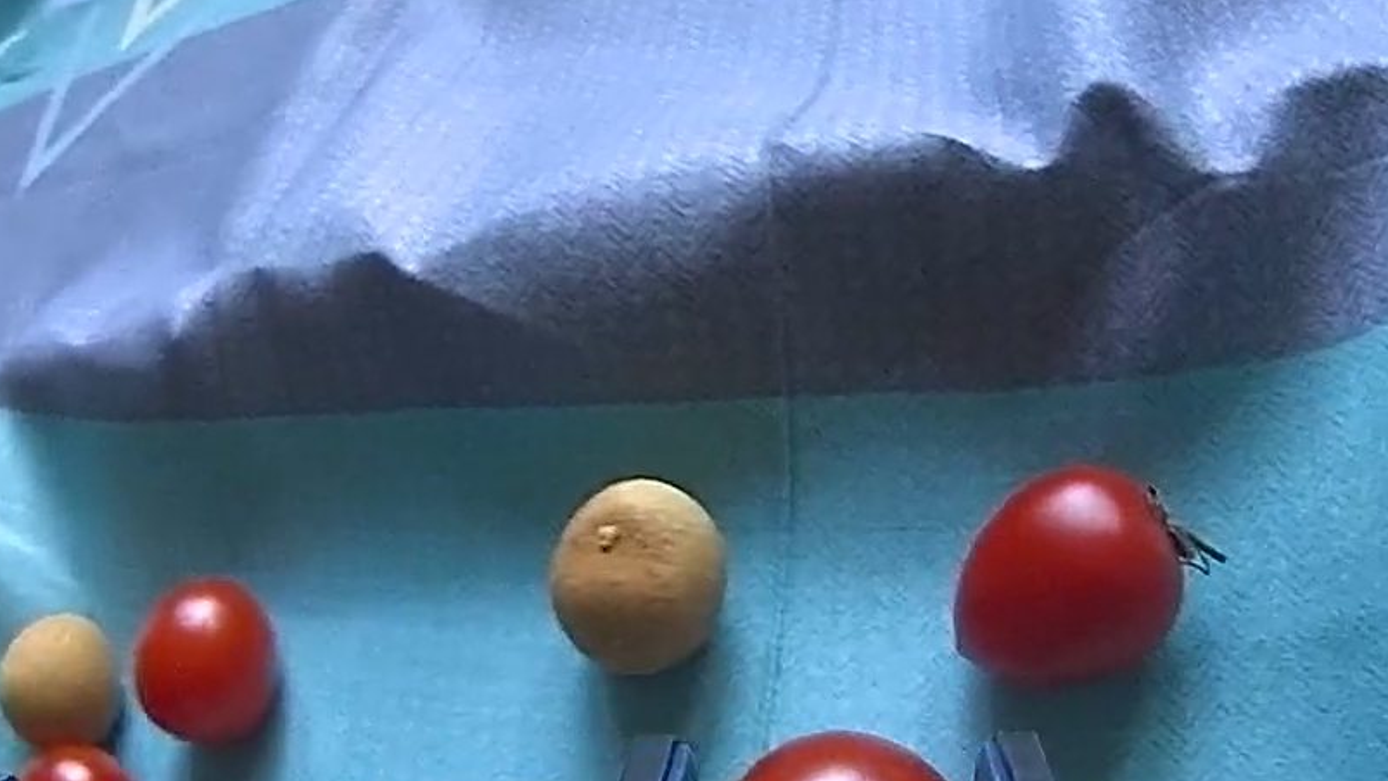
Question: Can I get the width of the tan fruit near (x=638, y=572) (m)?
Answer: 0.026 m

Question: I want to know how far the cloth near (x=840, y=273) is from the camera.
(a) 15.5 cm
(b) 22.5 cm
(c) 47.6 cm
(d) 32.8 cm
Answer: (a) 15.5 cm

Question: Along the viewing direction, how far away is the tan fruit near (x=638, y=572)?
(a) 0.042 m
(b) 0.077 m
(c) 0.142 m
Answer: (c) 0.142 m

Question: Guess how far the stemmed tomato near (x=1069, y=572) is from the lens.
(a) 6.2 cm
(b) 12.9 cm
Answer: (b) 12.9 cm

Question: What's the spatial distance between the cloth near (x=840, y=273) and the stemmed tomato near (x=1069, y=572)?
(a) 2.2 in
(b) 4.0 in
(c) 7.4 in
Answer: (a) 2.2 in

